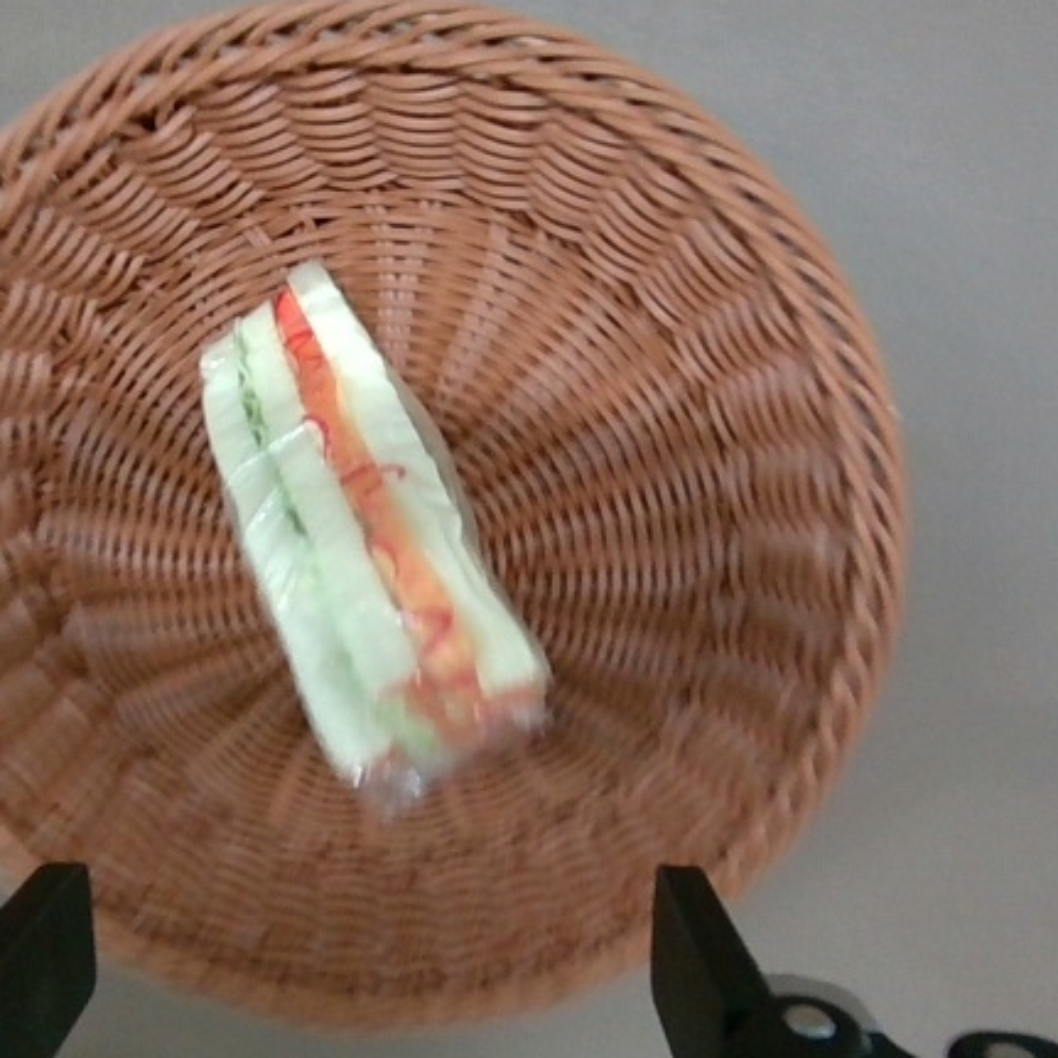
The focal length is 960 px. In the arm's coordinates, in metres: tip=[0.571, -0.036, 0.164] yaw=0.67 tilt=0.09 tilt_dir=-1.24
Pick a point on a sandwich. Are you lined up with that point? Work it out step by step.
Sandwich: pixel (369, 553)
Where the gripper would land: (400, 764)
Error right in the image ~ -0.006 m
Error up in the image ~ 0.043 m
Image right, in the arm's axes = (cos(yaw), sin(yaw)) = (cos(0.67), sin(0.67)) = (0.784, 0.621)
Image up, in the arm's axes = (-sin(yaw), cos(yaw)) = (-0.621, 0.784)
Move = error right * image right + error up * image up = -0.006 * (0.784, 0.621) + 0.043 * (-0.621, 0.784) = (-0.031, 0.030) m
New position = tip + move = (0.571, -0.036) + (-0.031, 0.030) = (0.540, -0.006) m
Distance to move = sqrt((-0.031)**2 + 0.030**2) = 0.043 m
Lined up (within 0.02 m)? 0.043 >= 0.02, so no
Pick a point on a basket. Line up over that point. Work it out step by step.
Basket: pixel (715, 462)
Where the gripper would land: (400, 764)
Error right in the image ~ 0.090 m
Error up in the image ~ 0.051 m
Image right, in the arm's axes = (cos(yaw), sin(yaw)) = (cos(0.67), sin(0.67)) = (0.784, 0.621)
Image up, in the arm's axes = (-sin(yaw), cos(yaw)) = (-0.621, 0.784)
Move = error right * image right + error up * image up = 0.090 * (0.784, 0.621) + 0.051 * (-0.621, 0.784) = (0.039, 0.096) m
New position = tip + move = (0.571, -0.036) + (0.039, 0.096) = (0.610, 0.060) m
Distance to move = sqrt(0.039**2 + 0.096**2) = 0.104 m
Already lined up (within 0.02 m)? 0.104 >= 0.02, so no
